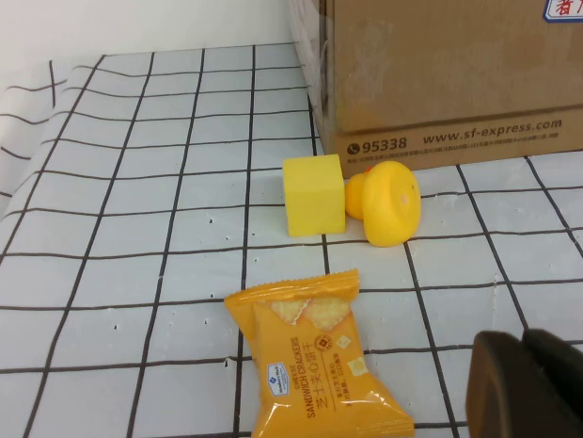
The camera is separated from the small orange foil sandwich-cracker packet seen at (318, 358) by 24.9cm.
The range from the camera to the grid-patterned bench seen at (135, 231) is 36.1cm.
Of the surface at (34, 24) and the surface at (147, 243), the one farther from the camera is the surface at (34, 24).
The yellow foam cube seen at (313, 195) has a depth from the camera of 33.0cm.
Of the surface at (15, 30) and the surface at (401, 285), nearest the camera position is the surface at (401, 285).
